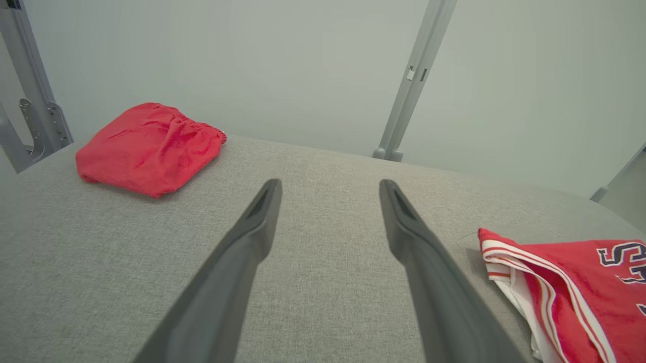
Looking at this photo, what's the depth of point (51, 75)? [centimeters]

56.7

I want to know how far point (482, 213) is from the camera. [centimeters]

36.5

I'm trying to tell which is farther from the camera, point (384, 65) or point (145, 290).

point (384, 65)

What is the distance between the camera and point (60, 173)? [centimeters]

27.3

Need the closer of point (281, 12) and point (420, 256) to the camera.

point (420, 256)

How far is it from point (60, 173) over to point (51, 75)? [centimeters]

52.9

